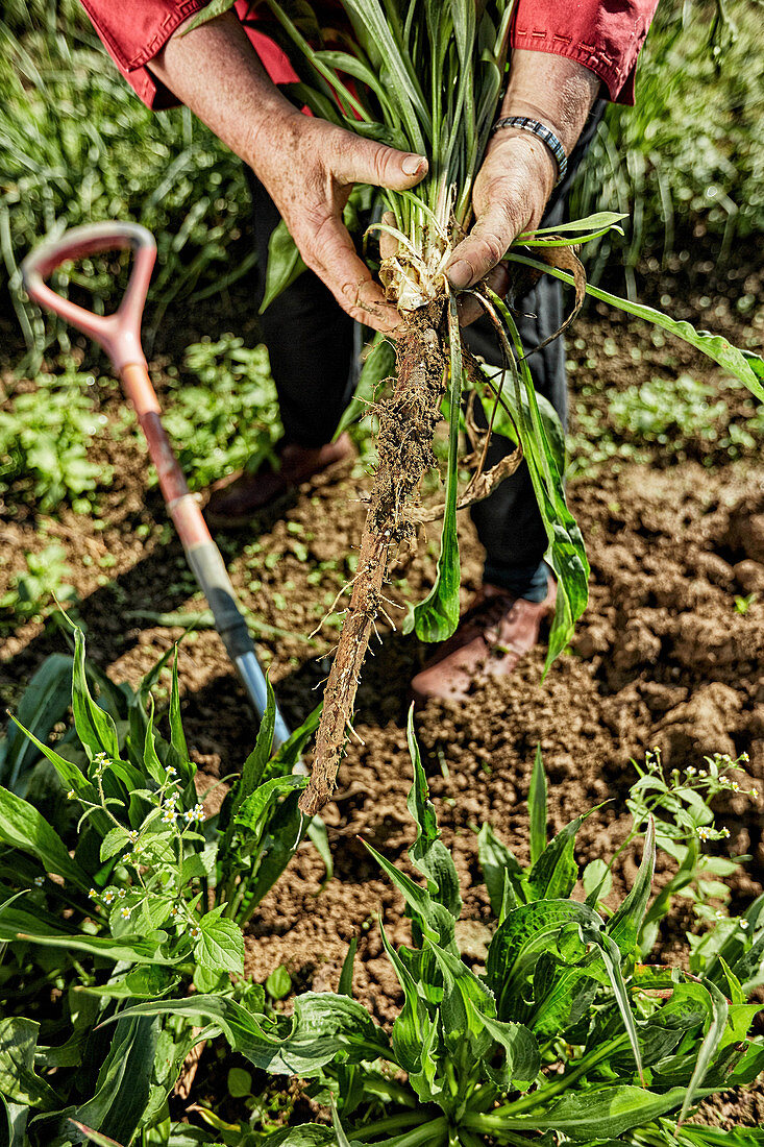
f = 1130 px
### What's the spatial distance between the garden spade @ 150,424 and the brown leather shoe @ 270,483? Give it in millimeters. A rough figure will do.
About 297 millimetres.

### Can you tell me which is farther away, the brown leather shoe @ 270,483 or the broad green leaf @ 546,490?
The brown leather shoe.

